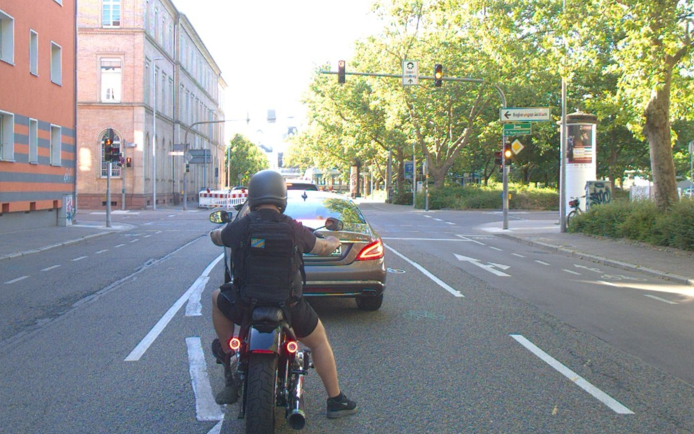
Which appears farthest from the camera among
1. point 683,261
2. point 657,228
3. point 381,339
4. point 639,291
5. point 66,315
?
point 657,228

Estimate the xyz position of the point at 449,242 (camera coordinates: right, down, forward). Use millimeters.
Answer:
(2912, 698, 23339)

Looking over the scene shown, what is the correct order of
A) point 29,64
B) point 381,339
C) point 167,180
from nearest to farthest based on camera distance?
point 381,339, point 29,64, point 167,180

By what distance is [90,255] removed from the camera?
18.3 meters

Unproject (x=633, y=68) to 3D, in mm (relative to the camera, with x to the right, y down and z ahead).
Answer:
(7212, -3559, 20766)

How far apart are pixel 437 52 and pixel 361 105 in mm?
20314

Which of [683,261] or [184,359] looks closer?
[184,359]

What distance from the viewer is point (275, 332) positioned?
4661 millimetres

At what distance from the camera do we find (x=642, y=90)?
72.4 feet

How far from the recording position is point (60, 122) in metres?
28.6

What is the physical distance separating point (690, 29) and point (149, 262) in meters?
15.6

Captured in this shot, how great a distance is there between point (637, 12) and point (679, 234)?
4969mm

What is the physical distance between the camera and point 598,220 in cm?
2433

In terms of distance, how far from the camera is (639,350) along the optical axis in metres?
8.10

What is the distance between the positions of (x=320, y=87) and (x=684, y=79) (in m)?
53.9

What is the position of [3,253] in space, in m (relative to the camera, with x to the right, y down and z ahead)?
(-7.59, 0.77, 17.73)

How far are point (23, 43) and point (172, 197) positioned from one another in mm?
34122

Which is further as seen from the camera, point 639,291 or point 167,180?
point 167,180

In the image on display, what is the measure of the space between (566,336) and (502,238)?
1721 cm

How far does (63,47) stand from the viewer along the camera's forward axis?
94.9ft

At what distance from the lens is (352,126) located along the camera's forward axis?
243 ft

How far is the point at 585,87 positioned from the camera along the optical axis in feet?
186

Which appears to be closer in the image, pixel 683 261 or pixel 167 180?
pixel 683 261
